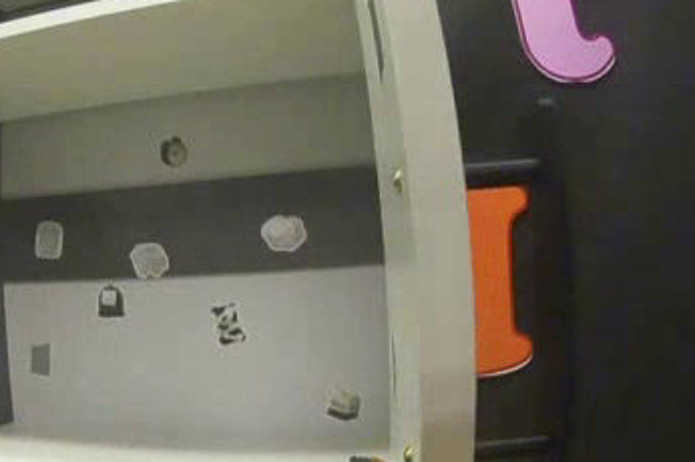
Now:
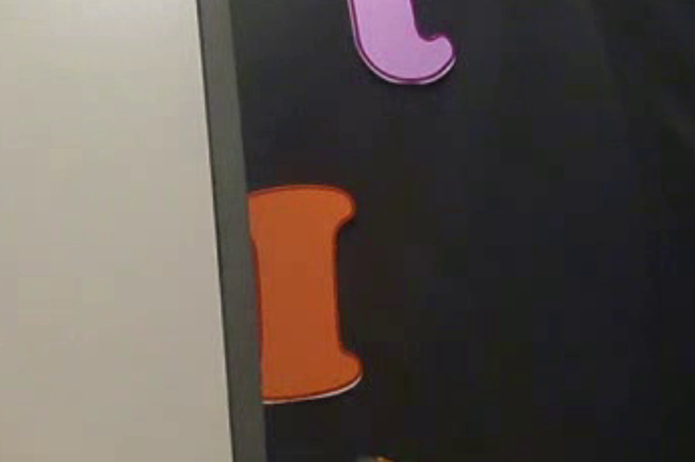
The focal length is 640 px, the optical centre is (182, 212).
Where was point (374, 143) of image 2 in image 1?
[544, 139]
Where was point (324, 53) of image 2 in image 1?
[494, 56]
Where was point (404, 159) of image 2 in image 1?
[572, 154]
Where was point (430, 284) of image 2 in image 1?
[600, 272]
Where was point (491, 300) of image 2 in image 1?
[655, 288]
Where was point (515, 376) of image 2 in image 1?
[675, 362]
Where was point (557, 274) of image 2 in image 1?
out of view
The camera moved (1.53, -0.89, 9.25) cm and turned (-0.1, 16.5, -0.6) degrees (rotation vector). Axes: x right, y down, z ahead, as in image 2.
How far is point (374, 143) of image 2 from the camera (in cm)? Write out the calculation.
In image 1: (544, 139)
Lens distortion: too large to triangulate
Depth by eye ≈ 84.6 cm
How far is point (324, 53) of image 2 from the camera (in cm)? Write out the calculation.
In image 1: (494, 56)
Lens distortion: too large to triangulate
Depth by eye ≈ 85.9 cm
